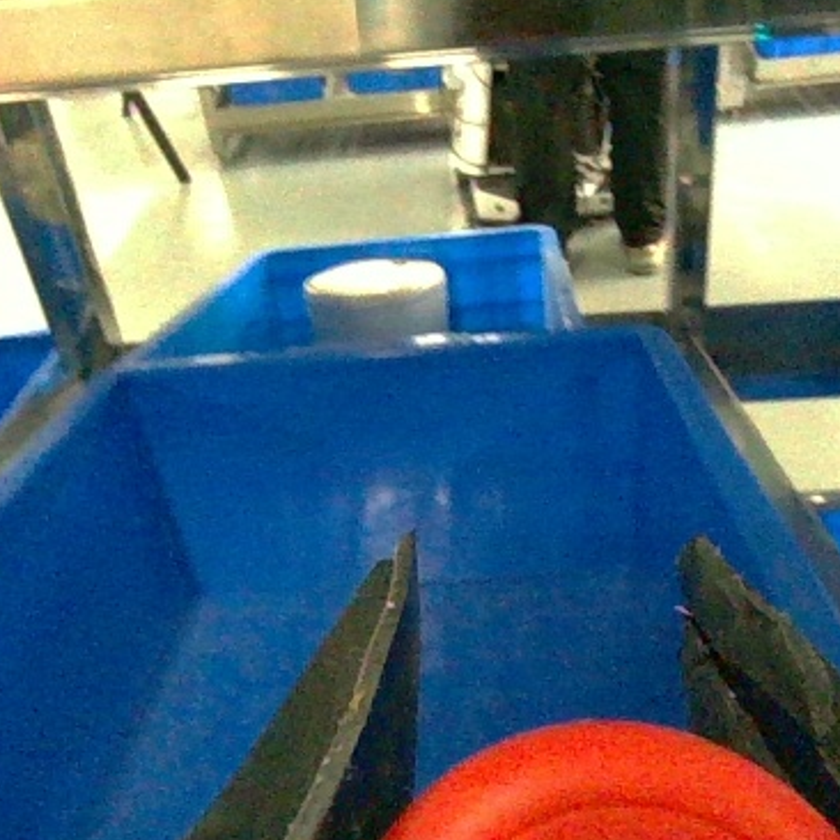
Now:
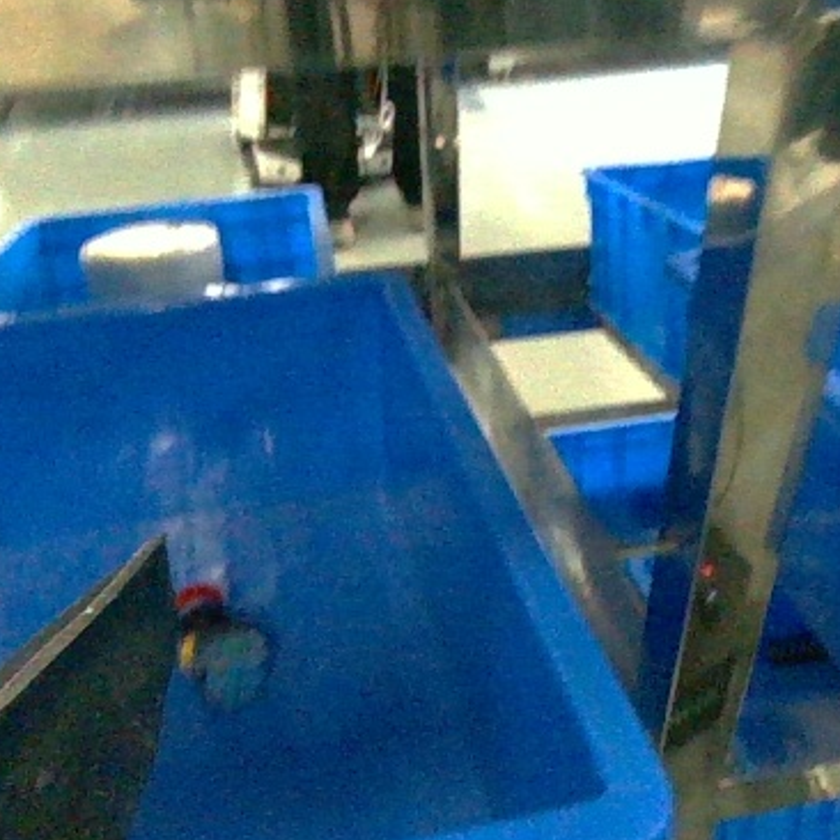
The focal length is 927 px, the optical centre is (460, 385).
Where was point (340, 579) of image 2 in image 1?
[576, 681]
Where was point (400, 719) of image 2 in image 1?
out of view
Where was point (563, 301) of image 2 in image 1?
[820, 362]
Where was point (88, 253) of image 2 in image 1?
[313, 287]
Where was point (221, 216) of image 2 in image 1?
[448, 253]
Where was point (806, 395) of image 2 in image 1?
out of view
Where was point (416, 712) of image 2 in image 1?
out of view
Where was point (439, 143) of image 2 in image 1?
[686, 180]
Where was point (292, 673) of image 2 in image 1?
hidden
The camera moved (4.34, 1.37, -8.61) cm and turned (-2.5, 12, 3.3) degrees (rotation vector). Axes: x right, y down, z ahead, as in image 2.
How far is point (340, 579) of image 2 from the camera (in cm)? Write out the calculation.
In image 1: (576, 681)
Lens distortion: small
With the camera's turn undone = (576, 681) rotated by (2.5, -12, -3.3) degrees = (396, 634)
Disparity in x = 396 - 340 = 56 px
Pixels from centre = 396 - 460 = -64 px
Depth = (focal length × move right - pixels from centre × move ahead) / disparity = (927 × 4.34 - (-64) × (-8.61)) / 56 = (4023.18 - 551.04) / 56 = 3472.14 / 56 = 62.0 cm
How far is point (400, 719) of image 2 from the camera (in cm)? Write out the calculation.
In image 1: out of view, so can't triangulate
Depth by eye ≈ 51.0 cm
